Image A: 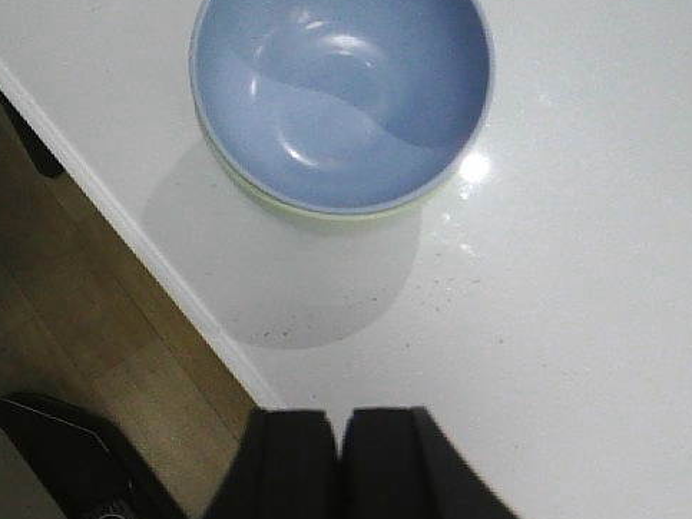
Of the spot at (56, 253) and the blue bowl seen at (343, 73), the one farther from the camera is the spot at (56, 253).
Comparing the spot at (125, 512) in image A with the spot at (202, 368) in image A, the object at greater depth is the spot at (202, 368) in image A.
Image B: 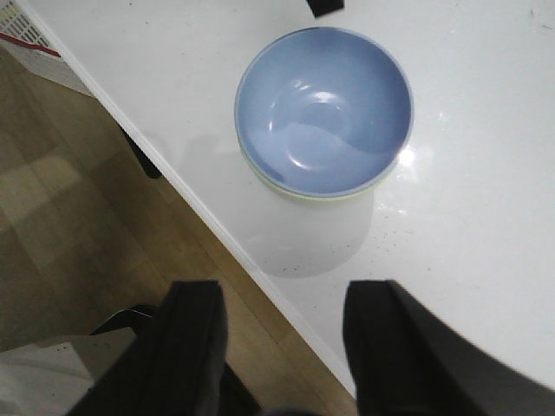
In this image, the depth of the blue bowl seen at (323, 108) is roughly 380 millimetres.
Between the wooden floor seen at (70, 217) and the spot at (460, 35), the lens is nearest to the spot at (460, 35).
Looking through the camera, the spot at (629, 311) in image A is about 365 millimetres away.
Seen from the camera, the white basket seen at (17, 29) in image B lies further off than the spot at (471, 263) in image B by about 923 millimetres.
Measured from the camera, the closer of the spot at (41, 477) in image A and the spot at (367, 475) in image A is the spot at (367, 475) in image A.
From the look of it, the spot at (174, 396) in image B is 74 millimetres from the camera.
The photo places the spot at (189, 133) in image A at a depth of 379 millimetres.
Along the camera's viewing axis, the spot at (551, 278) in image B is 339 millimetres out.
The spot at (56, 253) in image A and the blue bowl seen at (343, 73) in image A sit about 944 millimetres from each other.
